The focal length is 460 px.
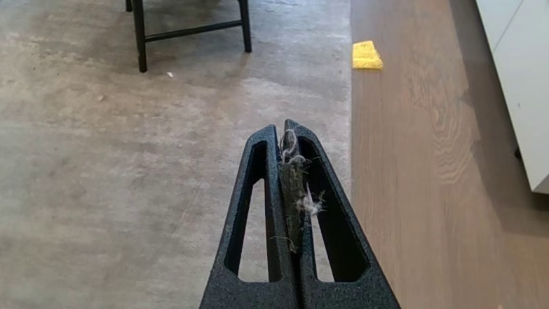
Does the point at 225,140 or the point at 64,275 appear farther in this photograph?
the point at 225,140

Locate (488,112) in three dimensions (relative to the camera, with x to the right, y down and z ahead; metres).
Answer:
(0.733, -0.145, 1.628)

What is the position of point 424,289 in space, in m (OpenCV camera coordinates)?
(0.385, 0.351, 1.198)

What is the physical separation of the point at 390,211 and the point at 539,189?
15.45 inches

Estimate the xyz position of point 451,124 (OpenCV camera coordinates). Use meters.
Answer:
(0.587, -0.098, 1.574)

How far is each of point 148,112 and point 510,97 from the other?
1146 mm

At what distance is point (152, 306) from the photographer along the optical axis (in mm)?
1100

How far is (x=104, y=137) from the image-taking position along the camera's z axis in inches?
55.74

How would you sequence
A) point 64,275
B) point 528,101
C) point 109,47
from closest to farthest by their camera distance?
point 64,275
point 528,101
point 109,47

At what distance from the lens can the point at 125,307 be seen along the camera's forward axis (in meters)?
1.093

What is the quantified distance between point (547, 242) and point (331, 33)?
103.5 centimetres

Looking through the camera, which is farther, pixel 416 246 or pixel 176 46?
pixel 176 46

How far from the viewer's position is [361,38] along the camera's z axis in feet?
5.991

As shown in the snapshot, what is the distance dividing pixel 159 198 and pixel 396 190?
70.1cm

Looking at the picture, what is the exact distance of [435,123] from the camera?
5.160 ft

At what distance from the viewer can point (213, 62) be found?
1.670 m

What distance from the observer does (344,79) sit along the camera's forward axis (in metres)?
1.668

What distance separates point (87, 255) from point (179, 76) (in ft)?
2.360

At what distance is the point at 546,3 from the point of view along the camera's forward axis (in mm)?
1326

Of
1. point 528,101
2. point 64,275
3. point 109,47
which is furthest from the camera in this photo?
point 109,47

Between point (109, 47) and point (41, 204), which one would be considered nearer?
point (41, 204)

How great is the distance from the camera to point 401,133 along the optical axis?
1528 millimetres

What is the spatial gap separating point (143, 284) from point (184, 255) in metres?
0.129
